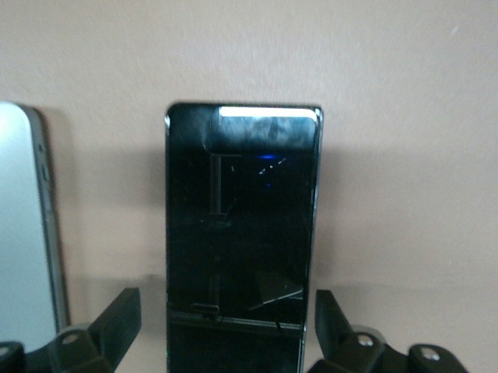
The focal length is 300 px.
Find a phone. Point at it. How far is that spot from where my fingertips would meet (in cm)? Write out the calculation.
Where the fingertips would meet: pixel (231, 297), depth ≈ 16.4 cm
Phone: pixel (243, 161), depth ≈ 13.4 cm
Forward = object depth - fingertip depth = 13.4 - 16.4 = -3.0 cm
Right of the fingertips ≈ 0.7 cm
Down from the fingertips ≈ -7.2 cm
Distance = sqrt(forward^2 + right^2 + down^2) = sqrt((-3.0)^2 + 0.7^2 + (-7.2)^2) = 7.8 cm
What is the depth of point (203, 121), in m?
0.133
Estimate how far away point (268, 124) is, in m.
0.131
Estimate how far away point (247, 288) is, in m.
0.144
